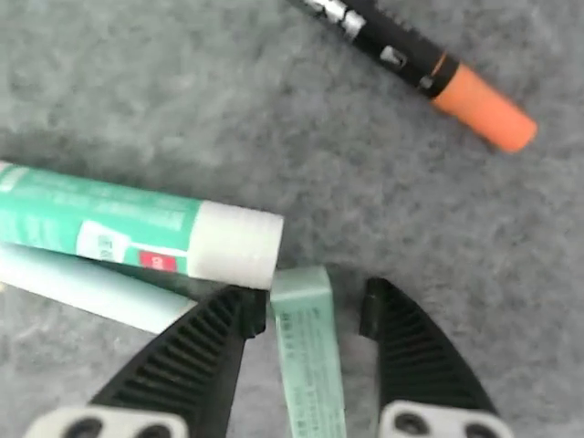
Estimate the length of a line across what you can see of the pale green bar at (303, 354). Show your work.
Real span ≈ 1.7 cm
Opposite edges: (278, 357), (339, 350)
Apparent span = √((339 - 278)² + (357 - 350)²) = 61 px
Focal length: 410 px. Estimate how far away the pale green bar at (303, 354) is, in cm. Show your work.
Depth = focal length × real span / apparent span = 410 × 1.7 / 61 = 11.4 cm
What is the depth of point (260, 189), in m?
0.112
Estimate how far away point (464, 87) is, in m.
0.101
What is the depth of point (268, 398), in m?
0.132
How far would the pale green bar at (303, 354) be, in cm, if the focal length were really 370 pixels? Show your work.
Depth = focal length × real span / apparent span = 370 × 1.7 / 61 = 10.3 cm
